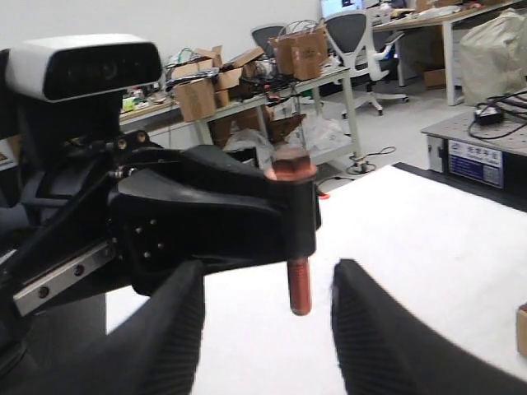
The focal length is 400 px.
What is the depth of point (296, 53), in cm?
226.5
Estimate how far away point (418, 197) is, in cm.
70.2
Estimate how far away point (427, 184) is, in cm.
73.5
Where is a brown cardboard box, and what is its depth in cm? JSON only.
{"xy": [194, 95], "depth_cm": 211.8}
